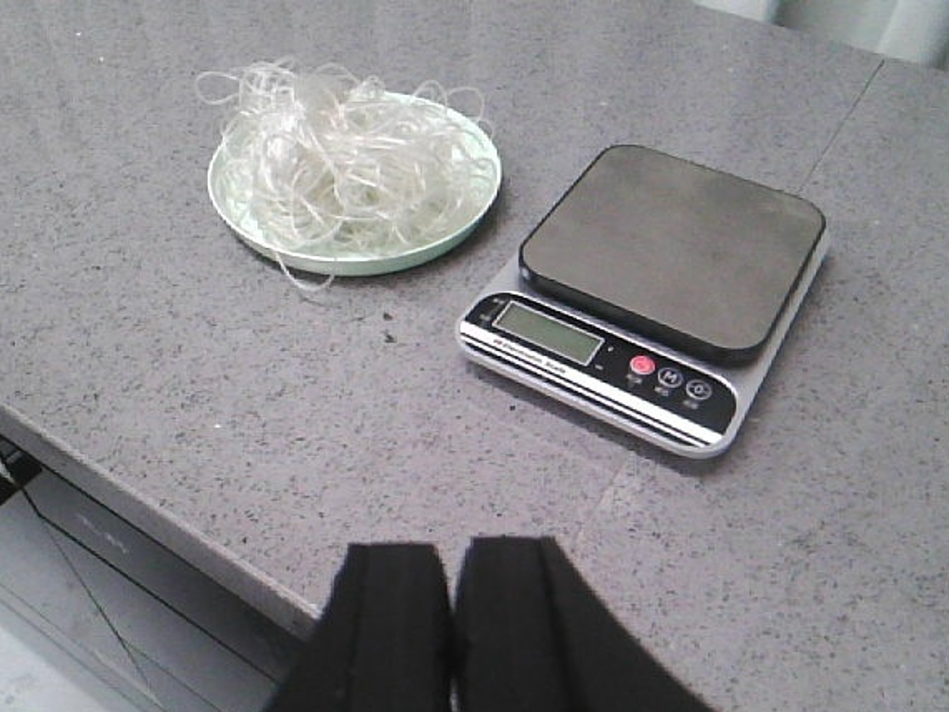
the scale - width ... 14 centimetres
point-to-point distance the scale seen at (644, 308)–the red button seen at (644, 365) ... 3 centimetres
